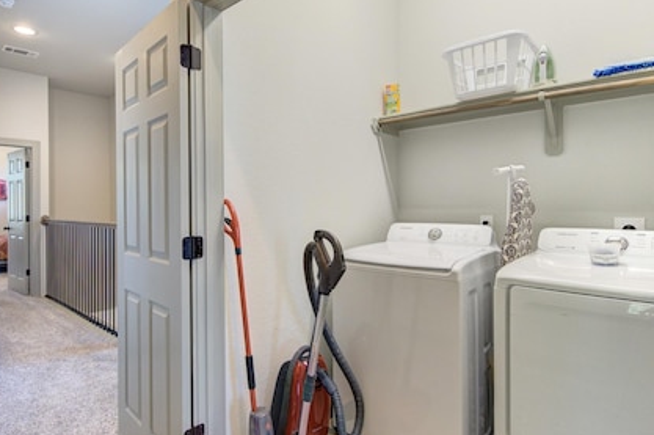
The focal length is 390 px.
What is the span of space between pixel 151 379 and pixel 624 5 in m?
2.98

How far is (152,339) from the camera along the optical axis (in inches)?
66.5

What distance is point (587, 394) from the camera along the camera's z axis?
4.69ft

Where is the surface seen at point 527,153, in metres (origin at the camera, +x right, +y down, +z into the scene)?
(1.18, -0.39, 2.39)

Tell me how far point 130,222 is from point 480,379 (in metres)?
1.80

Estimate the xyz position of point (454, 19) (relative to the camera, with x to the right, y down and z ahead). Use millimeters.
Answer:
(847, -1338, 2639)

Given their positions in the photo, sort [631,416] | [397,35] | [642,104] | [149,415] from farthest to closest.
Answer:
[397,35], [642,104], [149,415], [631,416]

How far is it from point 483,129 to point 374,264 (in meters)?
1.24

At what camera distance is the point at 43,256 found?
5.07 m

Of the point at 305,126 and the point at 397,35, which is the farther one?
the point at 397,35

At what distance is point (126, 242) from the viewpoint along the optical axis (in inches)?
74.3

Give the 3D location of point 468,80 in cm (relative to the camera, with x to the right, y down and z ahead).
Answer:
(78, -77, 222)

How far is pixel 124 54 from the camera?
1828 mm

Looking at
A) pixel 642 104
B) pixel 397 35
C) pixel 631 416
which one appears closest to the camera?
pixel 631 416

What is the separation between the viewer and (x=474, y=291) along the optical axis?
1851 millimetres

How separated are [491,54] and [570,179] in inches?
32.5

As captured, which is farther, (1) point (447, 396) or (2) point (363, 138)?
(2) point (363, 138)

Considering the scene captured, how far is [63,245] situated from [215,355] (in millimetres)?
4264

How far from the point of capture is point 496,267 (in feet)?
6.99

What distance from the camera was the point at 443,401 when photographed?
1.75m

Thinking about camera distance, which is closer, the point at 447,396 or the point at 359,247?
the point at 447,396

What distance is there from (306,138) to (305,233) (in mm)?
511

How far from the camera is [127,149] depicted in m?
1.83
